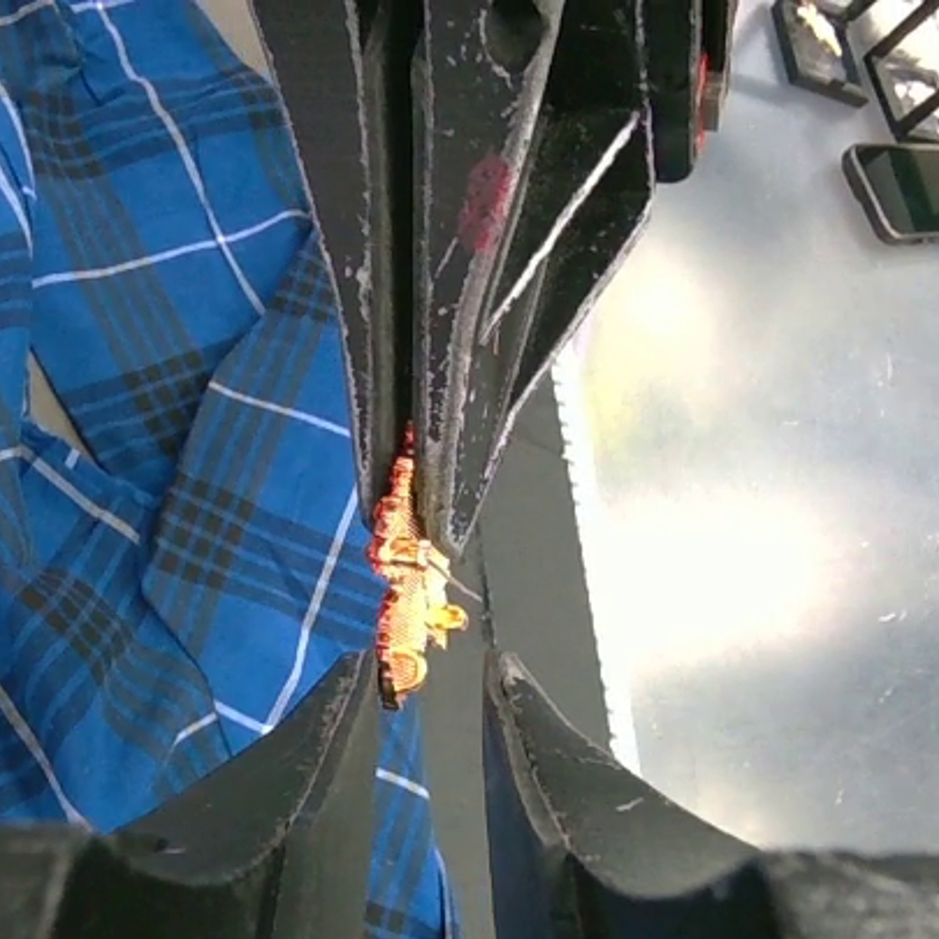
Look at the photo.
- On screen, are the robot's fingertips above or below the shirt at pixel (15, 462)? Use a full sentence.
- In the picture, the robot's fingertips are below the shirt at pixel (15, 462).
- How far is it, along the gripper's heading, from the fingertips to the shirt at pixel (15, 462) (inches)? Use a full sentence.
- The gripper's remaining advance to be level with the shirt at pixel (15, 462) is 5.1 inches.
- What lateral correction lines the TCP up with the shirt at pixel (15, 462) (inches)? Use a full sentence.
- Measured sideways from the fingers, the position of the shirt at pixel (15, 462) is 5.2 inches to the left.
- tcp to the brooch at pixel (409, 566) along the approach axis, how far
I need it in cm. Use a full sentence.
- The along-axis distance from the fingertips to the brooch at pixel (409, 566) works out to 1.0 centimetres.
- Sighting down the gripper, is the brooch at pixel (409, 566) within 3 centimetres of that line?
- Yep.
